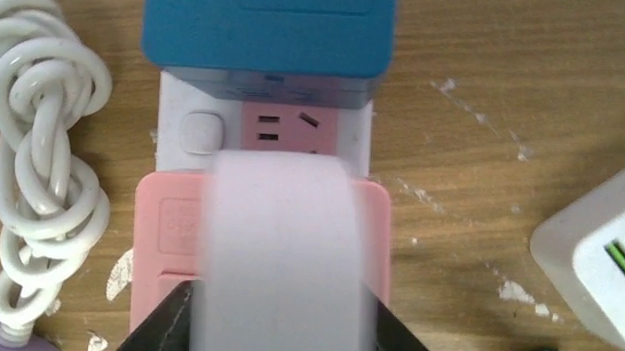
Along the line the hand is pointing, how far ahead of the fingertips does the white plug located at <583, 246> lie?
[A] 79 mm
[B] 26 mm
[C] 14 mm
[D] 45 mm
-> [D] 45 mm
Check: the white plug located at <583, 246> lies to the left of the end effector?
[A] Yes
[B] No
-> [B] No
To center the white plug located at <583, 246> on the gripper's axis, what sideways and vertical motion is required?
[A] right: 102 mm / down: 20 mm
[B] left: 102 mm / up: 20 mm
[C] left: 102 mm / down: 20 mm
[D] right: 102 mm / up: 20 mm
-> [A] right: 102 mm / down: 20 mm
